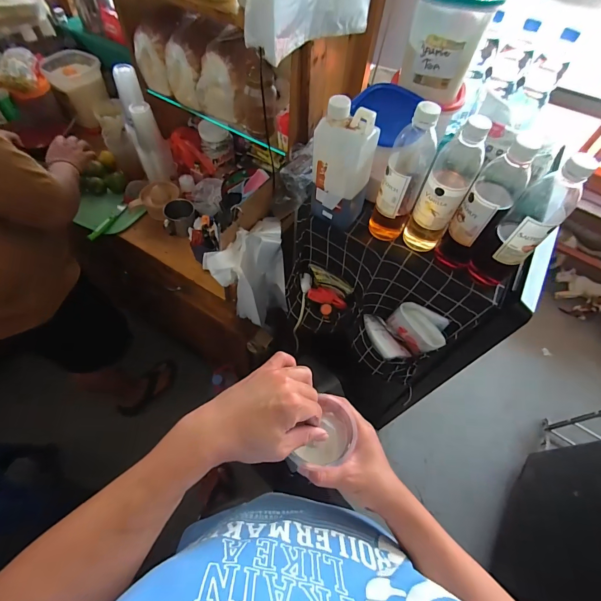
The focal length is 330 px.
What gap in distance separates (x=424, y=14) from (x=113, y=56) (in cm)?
110.0

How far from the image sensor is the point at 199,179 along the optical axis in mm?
1002

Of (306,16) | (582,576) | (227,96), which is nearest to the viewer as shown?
(306,16)

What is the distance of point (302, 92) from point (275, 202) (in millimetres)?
222

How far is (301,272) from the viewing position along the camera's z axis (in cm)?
74.8

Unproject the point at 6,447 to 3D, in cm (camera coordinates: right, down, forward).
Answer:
(-115.8, 57.8, 131.6)

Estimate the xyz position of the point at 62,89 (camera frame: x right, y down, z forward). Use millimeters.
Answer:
(-786, -695, 1100)

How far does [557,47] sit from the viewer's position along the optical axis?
0.64m

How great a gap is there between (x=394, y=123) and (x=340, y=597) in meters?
0.66

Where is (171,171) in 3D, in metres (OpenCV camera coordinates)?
(-0.395, -0.395, 1.026)

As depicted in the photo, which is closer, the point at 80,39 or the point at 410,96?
the point at 410,96

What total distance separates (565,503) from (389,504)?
1.23 m

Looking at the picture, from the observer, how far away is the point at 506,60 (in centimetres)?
67.4

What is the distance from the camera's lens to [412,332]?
0.66m

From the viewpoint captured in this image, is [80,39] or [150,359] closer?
[80,39]

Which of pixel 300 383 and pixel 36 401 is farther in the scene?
pixel 36 401

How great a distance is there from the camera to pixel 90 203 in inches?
41.01

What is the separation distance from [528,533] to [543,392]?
0.69 metres

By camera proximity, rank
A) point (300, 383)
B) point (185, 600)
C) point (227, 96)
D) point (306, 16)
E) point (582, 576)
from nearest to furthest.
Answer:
point (185, 600), point (300, 383), point (306, 16), point (227, 96), point (582, 576)

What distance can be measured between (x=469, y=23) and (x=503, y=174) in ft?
0.81

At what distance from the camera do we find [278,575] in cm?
27.2

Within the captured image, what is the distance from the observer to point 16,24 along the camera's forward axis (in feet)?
3.17

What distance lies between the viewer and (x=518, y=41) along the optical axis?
65.5 centimetres
